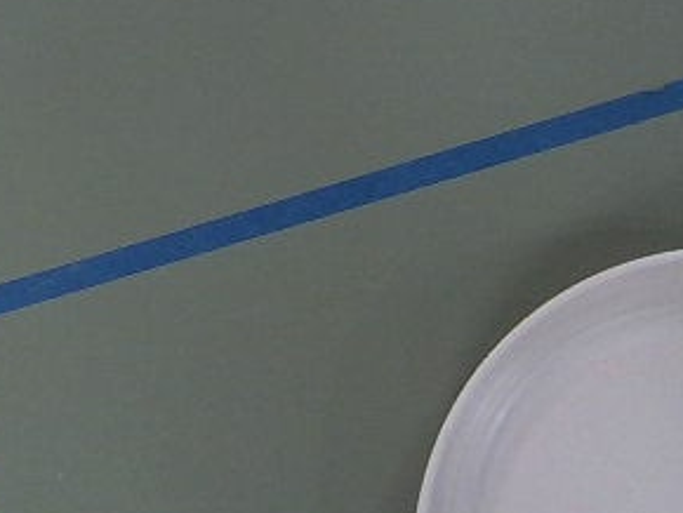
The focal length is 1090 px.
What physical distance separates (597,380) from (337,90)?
13.3 centimetres

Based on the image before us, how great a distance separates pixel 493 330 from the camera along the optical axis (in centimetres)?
39.0

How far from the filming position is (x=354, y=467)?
389 mm

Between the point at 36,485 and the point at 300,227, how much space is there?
0.426 feet

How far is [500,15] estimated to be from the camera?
0.386 m

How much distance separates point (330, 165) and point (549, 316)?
0.293 ft

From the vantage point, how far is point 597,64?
389 millimetres

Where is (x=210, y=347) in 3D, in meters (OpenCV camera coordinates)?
(-0.046, 0.032, 0.384)

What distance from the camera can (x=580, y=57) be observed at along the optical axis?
0.389 meters

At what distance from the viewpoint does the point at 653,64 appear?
0.390 m

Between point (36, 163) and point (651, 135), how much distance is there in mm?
216

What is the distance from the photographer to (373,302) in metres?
0.387

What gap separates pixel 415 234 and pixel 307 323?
4.9 centimetres

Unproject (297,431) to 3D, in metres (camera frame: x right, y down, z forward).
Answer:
(-0.016, 0.061, 0.387)

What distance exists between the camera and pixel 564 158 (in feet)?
1.278

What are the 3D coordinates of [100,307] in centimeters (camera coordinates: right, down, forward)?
(-8.5, 1.8, 38.1)

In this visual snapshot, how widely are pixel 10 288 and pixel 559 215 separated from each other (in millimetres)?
194

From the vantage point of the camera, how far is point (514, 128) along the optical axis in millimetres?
388
